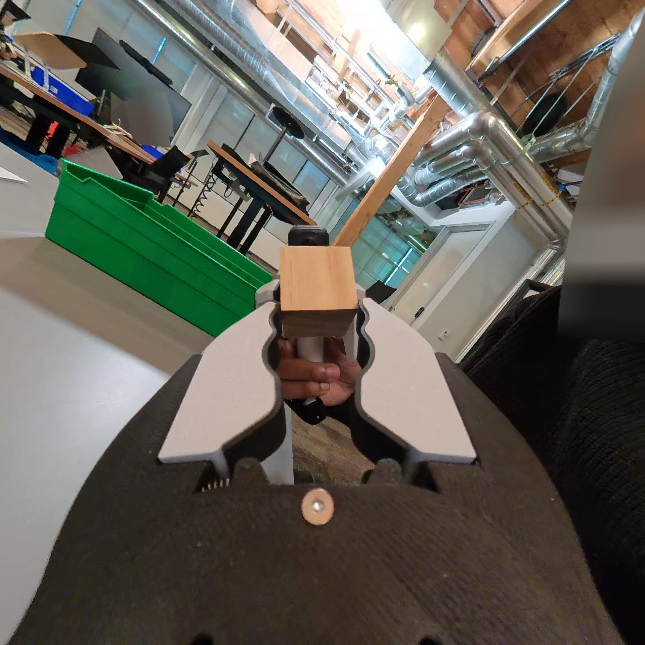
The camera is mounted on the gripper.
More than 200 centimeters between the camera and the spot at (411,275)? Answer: yes
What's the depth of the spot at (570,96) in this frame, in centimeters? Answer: 235 centimeters
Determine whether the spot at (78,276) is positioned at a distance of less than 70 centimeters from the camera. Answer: yes
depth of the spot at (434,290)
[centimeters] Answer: 355 centimeters
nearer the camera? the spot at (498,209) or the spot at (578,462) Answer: the spot at (578,462)
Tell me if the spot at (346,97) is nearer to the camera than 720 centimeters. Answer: yes
